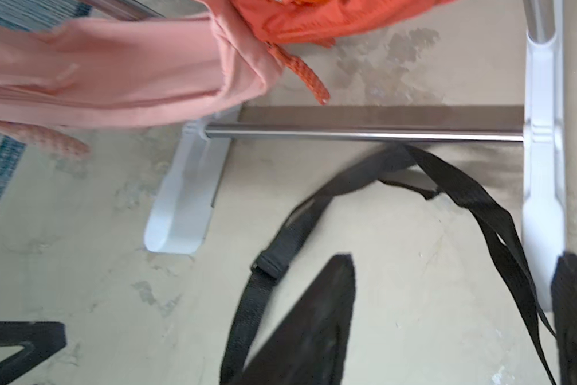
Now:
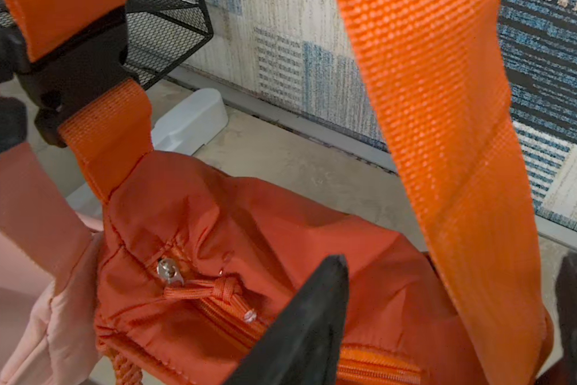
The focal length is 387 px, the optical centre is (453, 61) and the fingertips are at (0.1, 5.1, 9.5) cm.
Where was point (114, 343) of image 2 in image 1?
[279, 50]
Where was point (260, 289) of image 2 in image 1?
out of view
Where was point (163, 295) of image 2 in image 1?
[283, 6]
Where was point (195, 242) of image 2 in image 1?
out of view
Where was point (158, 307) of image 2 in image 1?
[286, 9]
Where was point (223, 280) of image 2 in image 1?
out of view
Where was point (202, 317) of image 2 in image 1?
[313, 5]
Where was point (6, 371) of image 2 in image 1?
[230, 66]
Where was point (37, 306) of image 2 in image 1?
[213, 28]
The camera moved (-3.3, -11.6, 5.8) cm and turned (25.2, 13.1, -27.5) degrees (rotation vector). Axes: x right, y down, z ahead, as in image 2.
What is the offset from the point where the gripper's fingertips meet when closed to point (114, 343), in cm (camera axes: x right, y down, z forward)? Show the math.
Same point in image 1: (279, 50)
Lens distortion: small, but non-square pixels can throw off triangulation
Depth by eye: about 21.3 cm
Right of the camera: about -18.7 cm
Down from the camera: about 14.5 cm
Offset = (right, down, depth) - fingertips = (-18.7, 14.5, 21.3) - (0.1, 5.1, 9.5) = (-18.8, 9.4, 11.8) cm
Is that point where the fingertips would close? no
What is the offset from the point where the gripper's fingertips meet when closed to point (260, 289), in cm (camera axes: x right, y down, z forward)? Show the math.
Same point in image 1: out of view, so can't triangulate
Depth by eye: about 23.1 cm
Right of the camera: about -11.5 cm
Down from the camera: about 12.7 cm
Offset = (right, down, depth) - fingertips = (-11.5, 12.7, 23.1) - (0.1, 5.1, 9.5) = (-11.6, 7.6, 13.6) cm
Is that point where the fingertips would close? no
